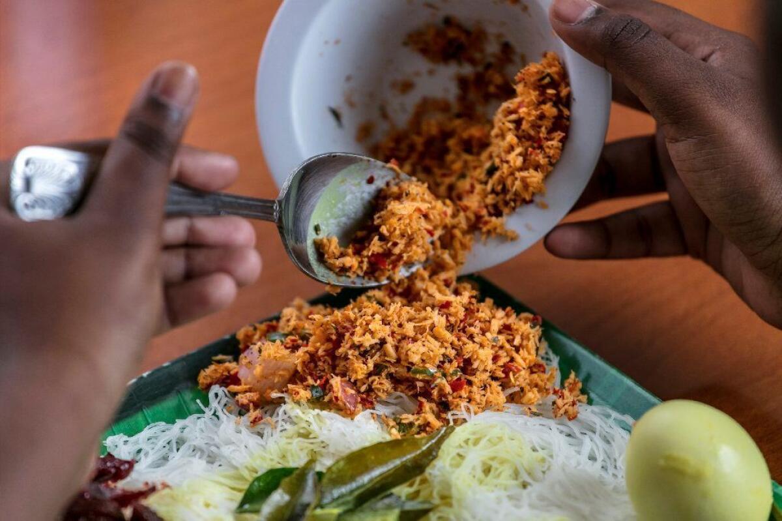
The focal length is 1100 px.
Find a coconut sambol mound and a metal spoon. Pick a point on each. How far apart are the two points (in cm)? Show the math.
Coconut sambol mound: pixel (399, 357), depth ≈ 39.2 cm
Metal spoon: pixel (292, 212), depth ≈ 39.4 cm
Gap across the image ≈ 6.4 cm
Depth gap = 39.4 - 39.2 = 0.2 cm
Distance = √(gap across the image² + depth gap²) = √(6.4² + 0.2²) = 6.4 cm
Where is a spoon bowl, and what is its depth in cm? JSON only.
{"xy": [330, 208], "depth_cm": 41.3}
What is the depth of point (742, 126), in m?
0.383
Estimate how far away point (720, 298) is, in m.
0.466
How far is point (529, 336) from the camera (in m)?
0.410
